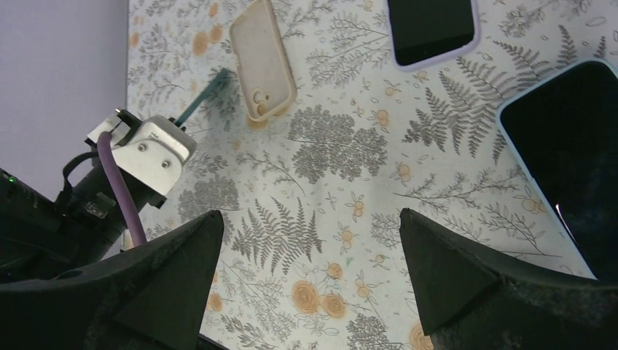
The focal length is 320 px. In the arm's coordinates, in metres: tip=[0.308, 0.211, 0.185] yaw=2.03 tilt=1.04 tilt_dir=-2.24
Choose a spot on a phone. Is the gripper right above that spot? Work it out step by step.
Phone: at (434, 25)
Spot straight below the gripper: (425, 200)
Offset right in the picture ~ 0.015 m
Offset up in the picture ~ 0.156 m
Picture right, in the arm's axes = (cos(yaw), sin(yaw)) = (cos(2.03), sin(2.03)) = (-0.443, 0.896)
Picture up, in the arm's axes = (-sin(yaw), cos(yaw)) = (-0.896, -0.443)
Move = offset right * picture right + offset up * picture up = 0.015 * (-0.443, 0.896) + 0.156 * (-0.896, -0.443) = (-0.146, -0.056) m
Goal = tip + move = (0.308, 0.211) + (-0.146, -0.056) = (0.162, 0.155) m
Length of the move = sqrt((-0.146)**2 + (-0.056)**2) = 0.156 m
Lined up (within 0.02 m)? 0.156 >= 0.02, so no
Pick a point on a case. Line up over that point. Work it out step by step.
Case: at (264, 73)
Spot straight below the gripper: (425, 200)
Offset right in the picture ~ -0.199 m
Offset up in the picture ~ 0.161 m
Picture right, in the arm's axes = (cos(yaw), sin(yaw)) = (cos(2.03), sin(2.03)) = (-0.443, 0.896)
Picture up, in the arm's axes = (-sin(yaw), cos(yaw)) = (-0.896, -0.443)
Move = offset right * picture right + offset up * picture up = -0.199 * (-0.443, 0.896) + 0.161 * (-0.896, -0.443) = (-0.056, -0.250) m
Goal = tip + move = (0.308, 0.211) + (-0.056, -0.250) = (0.252, -0.039) m
Length of the move = sqrt((-0.056)**2 + (-0.250)**2) = 0.256 m
Lined up before the move (within 0.02 m)? 0.256 >= 0.02, so no
